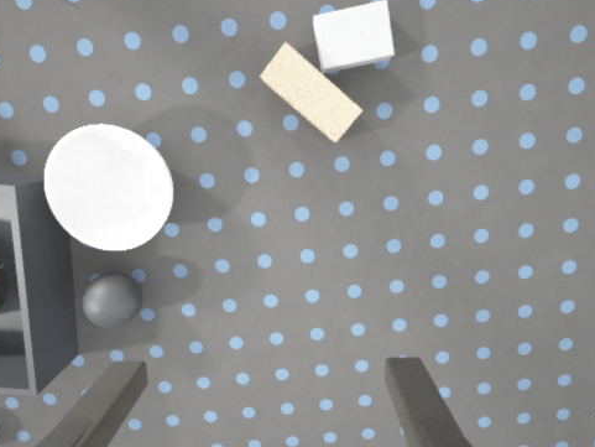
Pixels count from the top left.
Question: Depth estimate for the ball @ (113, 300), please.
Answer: 31.2 cm

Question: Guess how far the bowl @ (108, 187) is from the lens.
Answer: 33.1 cm

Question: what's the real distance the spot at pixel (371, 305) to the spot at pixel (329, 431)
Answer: 14.3 cm

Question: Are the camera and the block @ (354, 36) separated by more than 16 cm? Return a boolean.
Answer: true

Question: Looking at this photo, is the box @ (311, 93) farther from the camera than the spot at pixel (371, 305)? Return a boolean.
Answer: false

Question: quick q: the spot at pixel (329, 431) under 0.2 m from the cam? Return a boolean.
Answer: false

